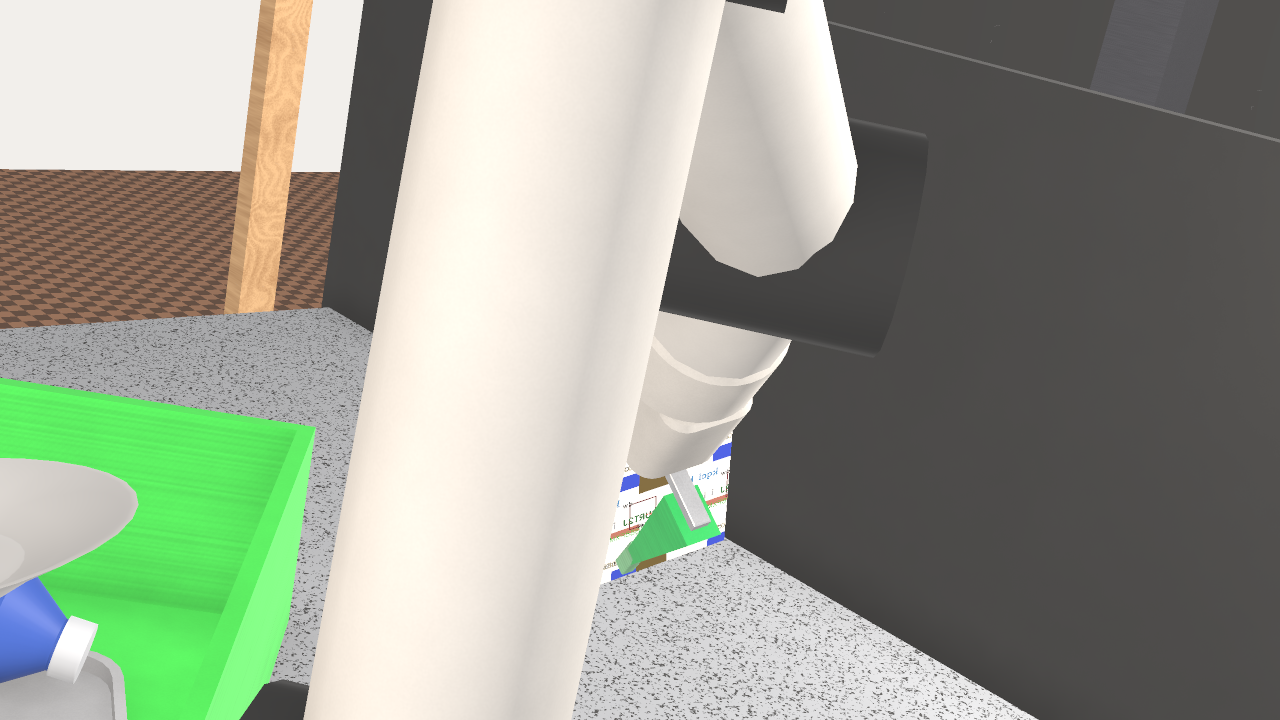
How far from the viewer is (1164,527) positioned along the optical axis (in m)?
0.859

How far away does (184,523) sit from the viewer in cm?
83.0

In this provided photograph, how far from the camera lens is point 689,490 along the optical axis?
2.331 feet

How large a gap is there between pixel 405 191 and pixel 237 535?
52.8 centimetres

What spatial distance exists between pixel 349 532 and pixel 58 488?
1.290ft

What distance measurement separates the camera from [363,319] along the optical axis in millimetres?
1389

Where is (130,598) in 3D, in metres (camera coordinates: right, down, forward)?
(-0.284, 0.133, 0.842)

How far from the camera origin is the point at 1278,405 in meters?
0.808

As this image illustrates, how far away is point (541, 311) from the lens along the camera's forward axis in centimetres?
33.6

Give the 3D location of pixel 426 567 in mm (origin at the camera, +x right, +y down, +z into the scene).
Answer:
(-49, 48, 348)

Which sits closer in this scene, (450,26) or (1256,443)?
(450,26)

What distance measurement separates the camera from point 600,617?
37.04 inches

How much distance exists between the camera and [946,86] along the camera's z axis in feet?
3.070

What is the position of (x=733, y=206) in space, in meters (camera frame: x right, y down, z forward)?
(0.030, -0.050, 0.490)

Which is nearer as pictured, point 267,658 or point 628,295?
point 628,295

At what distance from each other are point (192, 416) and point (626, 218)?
1.743 ft

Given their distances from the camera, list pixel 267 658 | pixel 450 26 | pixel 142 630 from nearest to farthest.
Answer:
pixel 450 26
pixel 267 658
pixel 142 630

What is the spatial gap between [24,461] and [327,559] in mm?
251

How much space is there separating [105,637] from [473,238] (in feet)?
1.828

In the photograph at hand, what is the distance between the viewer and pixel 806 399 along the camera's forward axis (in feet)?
3.389

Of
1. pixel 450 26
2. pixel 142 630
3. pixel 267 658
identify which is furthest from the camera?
pixel 142 630

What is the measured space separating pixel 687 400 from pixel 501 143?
0.321 meters
